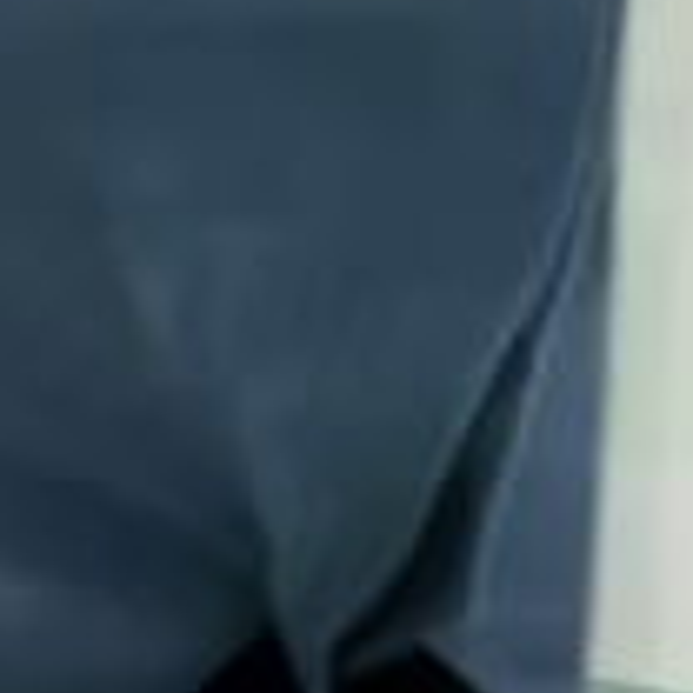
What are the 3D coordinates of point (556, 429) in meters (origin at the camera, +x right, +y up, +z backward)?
(0.032, -0.013, -0.231)

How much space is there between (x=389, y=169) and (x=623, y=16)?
39 millimetres

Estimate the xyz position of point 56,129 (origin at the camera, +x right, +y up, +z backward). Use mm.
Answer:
(-43, 32, -225)

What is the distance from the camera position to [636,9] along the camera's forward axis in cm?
19.8

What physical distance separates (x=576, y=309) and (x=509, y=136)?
28 millimetres

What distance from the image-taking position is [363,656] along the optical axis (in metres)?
0.176

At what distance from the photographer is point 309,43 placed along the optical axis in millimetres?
211

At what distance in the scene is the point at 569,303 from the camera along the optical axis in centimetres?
22.1

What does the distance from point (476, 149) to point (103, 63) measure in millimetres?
55

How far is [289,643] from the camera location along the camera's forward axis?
180 millimetres

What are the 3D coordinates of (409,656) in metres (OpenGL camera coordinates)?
(0.007, -0.036, -0.175)

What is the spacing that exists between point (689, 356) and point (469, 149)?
0.144 ft

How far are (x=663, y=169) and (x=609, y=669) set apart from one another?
89mm

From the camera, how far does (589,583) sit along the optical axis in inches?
9.62

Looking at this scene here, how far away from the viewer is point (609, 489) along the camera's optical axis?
0.771 ft

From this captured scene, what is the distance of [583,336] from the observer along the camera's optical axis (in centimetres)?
22.3

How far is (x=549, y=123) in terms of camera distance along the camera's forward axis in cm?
20.8
